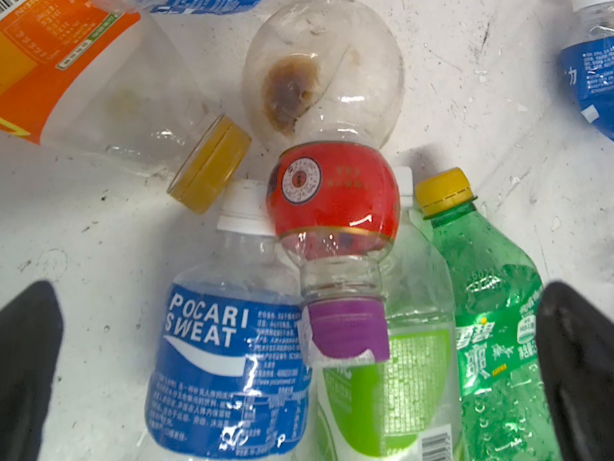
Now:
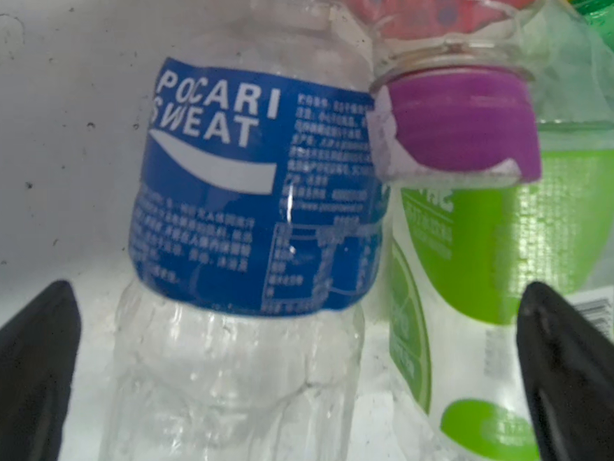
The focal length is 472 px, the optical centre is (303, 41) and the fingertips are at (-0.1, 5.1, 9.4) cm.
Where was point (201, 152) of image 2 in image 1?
[201, 351]
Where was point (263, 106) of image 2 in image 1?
[238, 320]
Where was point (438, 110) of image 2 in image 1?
[333, 323]
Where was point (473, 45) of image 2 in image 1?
[351, 282]
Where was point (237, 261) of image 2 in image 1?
[222, 422]
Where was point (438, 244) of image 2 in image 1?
[343, 402]
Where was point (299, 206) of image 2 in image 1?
[258, 382]
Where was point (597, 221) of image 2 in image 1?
[435, 379]
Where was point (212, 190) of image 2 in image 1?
[208, 376]
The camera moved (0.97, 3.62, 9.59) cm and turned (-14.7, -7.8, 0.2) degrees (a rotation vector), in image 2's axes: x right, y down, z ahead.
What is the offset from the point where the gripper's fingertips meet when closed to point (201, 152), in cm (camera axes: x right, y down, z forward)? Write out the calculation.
Same point in image 1: (201, 351)
Lens distortion: small
Without the rotation = (201, 351) rotated by (14.7, 7.8, -0.2) degrees = (276, 196)
Parallax in x = 276 - 201 = 75 px
Pixels from centre = 276 - 303 = -27 px
Depth = (focal length * move right - pixels from centre * move ahead) / parallax = (472 * 0.97 - (-27) * 9.59) / 75 = (457.84 - (-258.93)) / 75 = 716.77 / 75 = 9.6 cm
Right of the camera ~ -2.1 cm
Down from the camera ~ 2.1 cm
Offset = (right, down, depth) - fingertips = (-2.1, 2.1, 9.6) - (-0.1, 5.1, 9.4) = (-2.0, -3.0, 0.2) cm
Between the fingers? no
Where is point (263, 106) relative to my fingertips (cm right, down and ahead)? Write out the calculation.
Same point in image 1: (238, 320)
Lens distortion: small, but non-square pixels can throw off triangulation
Estimated depth ~ 9.8 cm
Right of the camera = (x - centre x) * depth / focal length = (263 - 303) * 9.8 / 472 = -0.8 cm
Down from the camera = (y - centre y) * depth / focal length = (106 - 41) * 9.8 / 472 = 1.3 cm
Offset = (right, down, depth) - fingertips = (-0.8, 1.3, 9.8) - (-0.1, 5.1, 9.4) = (-0.7, -3.8, 0.4) cm
Between the fingers? no
